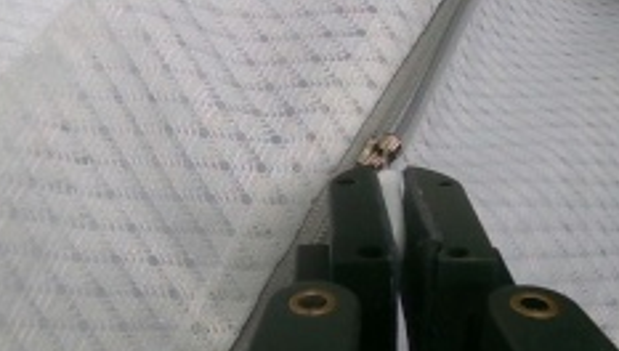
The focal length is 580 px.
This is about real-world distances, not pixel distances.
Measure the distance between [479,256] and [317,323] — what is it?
0.025m

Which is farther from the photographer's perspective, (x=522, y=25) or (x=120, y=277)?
(x=522, y=25)

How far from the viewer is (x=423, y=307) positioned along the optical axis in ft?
0.275

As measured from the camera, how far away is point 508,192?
0.171m

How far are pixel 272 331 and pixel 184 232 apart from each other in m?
0.077

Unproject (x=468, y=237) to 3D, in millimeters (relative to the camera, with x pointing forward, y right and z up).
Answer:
(84, 24, -9)

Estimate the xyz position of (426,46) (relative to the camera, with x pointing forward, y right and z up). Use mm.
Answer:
(189, 38, 41)

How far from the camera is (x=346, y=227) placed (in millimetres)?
95

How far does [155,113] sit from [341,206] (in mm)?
76

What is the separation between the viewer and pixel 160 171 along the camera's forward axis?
0.149 meters

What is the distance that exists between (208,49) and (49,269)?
78 mm

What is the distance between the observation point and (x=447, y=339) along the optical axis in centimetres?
8.0

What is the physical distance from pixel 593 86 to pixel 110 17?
0.159m

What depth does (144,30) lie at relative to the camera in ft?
0.565

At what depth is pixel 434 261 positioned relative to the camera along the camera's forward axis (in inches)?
3.14

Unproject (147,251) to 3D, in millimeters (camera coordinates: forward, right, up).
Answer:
(138, -38, -18)

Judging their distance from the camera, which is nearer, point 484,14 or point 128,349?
point 128,349

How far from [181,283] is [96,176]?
0.034m

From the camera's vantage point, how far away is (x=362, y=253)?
8.8 cm

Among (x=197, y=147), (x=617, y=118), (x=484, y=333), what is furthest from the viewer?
(x=617, y=118)

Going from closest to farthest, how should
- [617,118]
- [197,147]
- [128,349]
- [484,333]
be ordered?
[484,333] < [128,349] < [197,147] < [617,118]

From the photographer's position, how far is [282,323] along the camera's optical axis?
0.071 meters
